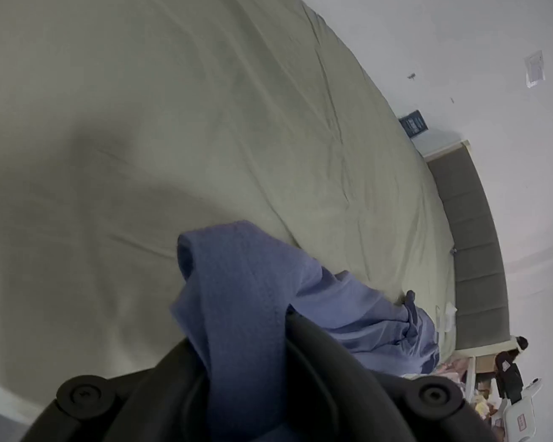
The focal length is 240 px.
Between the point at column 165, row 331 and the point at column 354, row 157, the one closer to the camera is the point at column 165, row 331.
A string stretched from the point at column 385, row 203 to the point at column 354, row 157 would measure 14 centimeters.
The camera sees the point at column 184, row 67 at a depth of 19 centimeters.
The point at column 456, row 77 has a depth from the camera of 87 centimeters.
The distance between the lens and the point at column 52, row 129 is 11 centimeters.
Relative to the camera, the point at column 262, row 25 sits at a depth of 33 centimeters.
